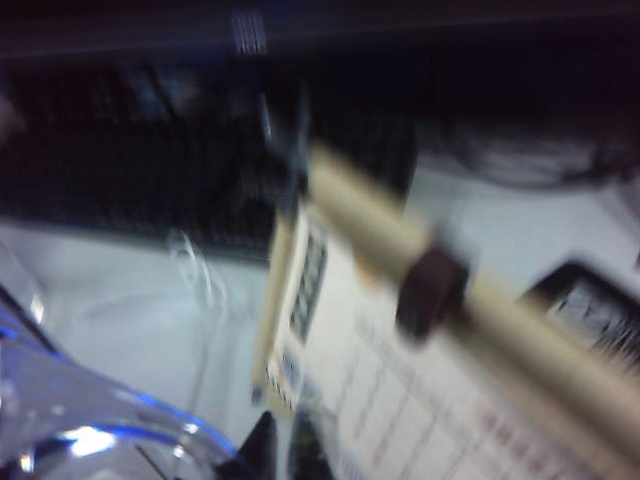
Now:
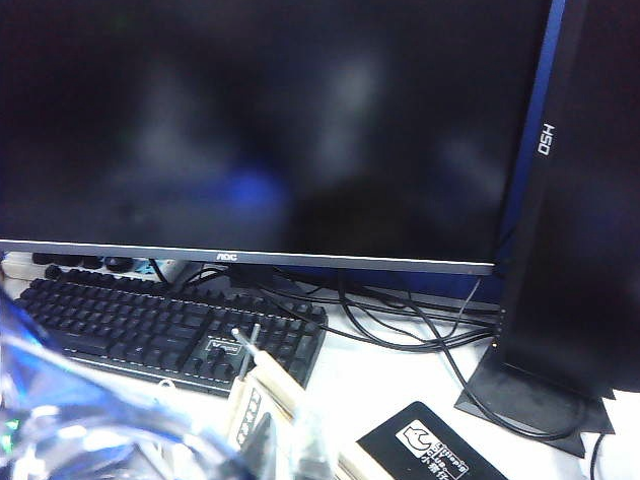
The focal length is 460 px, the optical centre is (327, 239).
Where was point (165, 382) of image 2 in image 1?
[184, 249]
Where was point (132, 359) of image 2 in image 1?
[138, 221]
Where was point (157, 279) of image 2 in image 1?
[167, 117]
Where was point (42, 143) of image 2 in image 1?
out of view
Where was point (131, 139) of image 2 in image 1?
out of view
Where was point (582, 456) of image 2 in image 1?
out of view
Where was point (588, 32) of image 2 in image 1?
out of view
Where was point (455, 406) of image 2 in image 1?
[636, 268]
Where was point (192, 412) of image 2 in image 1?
[227, 289]
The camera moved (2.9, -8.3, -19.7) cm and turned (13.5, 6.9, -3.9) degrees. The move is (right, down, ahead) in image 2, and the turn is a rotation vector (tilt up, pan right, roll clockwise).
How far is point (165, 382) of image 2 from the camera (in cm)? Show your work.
In image 1: (184, 249)
Lens distortion: small
Corrected for the turn = (184, 249) rotated by (-13.5, -6.9, 3.9) degrees = (110, 351)
Disparity in x = 110 - 165 = -55 px
Pixels from centre = 110 - 327 = -217 px
Depth = (focal length × move right - pixels from centre × move ahead) / disparity = (460 × 2.9 - (-217) × (-19.7)) / (-55) = (1334 - 4274.9) / (-55) = -2940.9 / (-55) = 53.5 cm
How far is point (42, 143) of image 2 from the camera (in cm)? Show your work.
In image 1: out of view, so can't triangulate
Depth by eye ≈ 49.5 cm
